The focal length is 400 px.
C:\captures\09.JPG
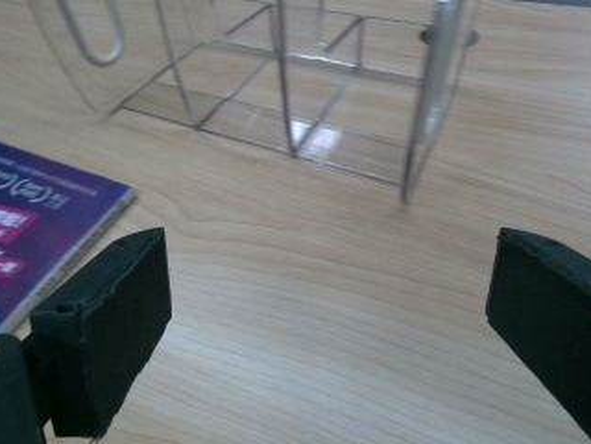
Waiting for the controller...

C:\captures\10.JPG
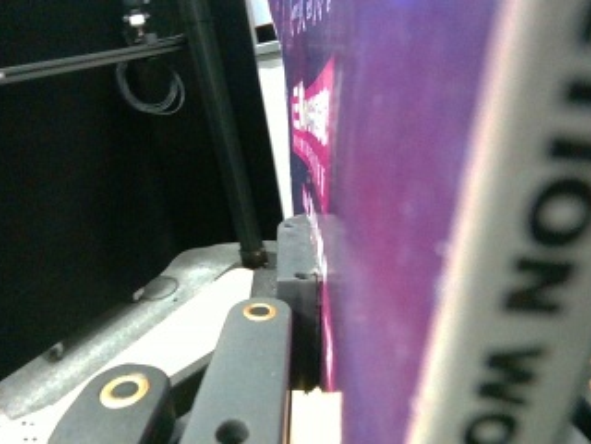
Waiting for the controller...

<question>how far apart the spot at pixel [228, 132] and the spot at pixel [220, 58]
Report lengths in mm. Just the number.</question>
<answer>294</answer>
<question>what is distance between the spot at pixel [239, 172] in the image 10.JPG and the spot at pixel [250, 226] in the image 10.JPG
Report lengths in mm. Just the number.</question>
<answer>266</answer>
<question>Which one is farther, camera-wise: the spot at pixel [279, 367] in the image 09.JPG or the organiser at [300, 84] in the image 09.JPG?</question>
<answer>organiser at [300, 84] in the image 09.JPG</answer>
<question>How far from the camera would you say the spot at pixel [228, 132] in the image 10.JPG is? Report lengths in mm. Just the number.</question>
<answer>1707</answer>
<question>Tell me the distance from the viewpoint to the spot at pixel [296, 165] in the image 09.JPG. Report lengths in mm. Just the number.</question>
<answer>263</answer>
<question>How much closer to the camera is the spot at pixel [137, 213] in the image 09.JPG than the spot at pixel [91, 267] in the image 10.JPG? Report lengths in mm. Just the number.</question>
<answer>1313</answer>
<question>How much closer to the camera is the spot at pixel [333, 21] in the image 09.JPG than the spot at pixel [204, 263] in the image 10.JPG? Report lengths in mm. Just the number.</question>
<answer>1669</answer>
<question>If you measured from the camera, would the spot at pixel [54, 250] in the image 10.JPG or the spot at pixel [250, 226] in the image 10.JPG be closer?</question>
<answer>spot at pixel [54, 250] in the image 10.JPG</answer>
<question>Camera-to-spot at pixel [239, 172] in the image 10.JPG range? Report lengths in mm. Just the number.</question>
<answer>1794</answer>
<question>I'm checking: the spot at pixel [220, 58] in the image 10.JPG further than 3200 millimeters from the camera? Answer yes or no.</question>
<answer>No</answer>
